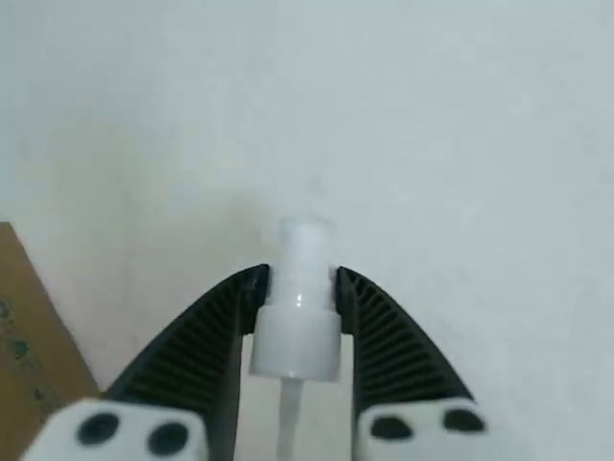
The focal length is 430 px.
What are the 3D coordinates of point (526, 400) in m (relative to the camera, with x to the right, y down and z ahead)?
(0.082, 0.067, 0.170)

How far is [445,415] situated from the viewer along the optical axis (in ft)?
0.251

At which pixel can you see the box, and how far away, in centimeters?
[30, 337], 18.3 centimeters

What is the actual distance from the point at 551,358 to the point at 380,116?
4.46 inches

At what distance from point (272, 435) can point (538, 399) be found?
11.0cm

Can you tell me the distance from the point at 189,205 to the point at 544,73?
0.146 meters

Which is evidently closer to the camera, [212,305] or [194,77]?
[212,305]

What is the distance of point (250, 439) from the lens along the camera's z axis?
192mm

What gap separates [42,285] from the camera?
203 millimetres

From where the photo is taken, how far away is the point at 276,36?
171mm

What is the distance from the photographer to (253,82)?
0.175 m

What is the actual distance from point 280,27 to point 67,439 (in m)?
0.154

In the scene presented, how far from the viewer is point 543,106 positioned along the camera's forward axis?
0.511 feet

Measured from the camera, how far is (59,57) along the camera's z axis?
0.190 metres

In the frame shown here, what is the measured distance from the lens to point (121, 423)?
73 mm

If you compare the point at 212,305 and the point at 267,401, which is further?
the point at 267,401

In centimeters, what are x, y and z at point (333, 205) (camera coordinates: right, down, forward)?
(0.7, -1.0, 17.4)
